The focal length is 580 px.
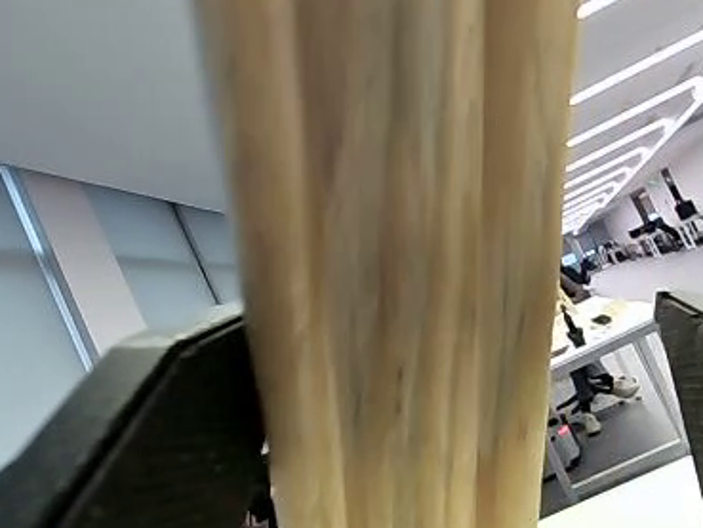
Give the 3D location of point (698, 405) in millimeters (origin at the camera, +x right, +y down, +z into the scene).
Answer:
(51, 21, 77)

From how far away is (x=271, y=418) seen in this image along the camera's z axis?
0.272 feet

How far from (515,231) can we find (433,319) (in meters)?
0.016

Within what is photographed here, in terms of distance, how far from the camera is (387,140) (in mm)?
71

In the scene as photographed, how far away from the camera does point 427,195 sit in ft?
0.236

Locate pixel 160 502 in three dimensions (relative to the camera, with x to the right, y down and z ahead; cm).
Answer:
(-2.1, 2.7, 7.0)

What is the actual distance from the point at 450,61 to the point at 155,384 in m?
0.051

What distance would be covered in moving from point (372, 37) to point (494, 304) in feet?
0.122

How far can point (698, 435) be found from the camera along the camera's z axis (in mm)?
78

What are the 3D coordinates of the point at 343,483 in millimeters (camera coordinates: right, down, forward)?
(-1, 31, 83)

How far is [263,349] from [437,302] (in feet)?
0.079

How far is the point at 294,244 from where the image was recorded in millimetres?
75

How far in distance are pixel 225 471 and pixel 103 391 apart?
2.1cm

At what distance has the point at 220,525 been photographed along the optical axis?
0.080 metres

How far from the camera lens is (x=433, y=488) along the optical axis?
83 millimetres

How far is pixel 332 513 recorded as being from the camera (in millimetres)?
85

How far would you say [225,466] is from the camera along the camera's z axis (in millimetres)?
82
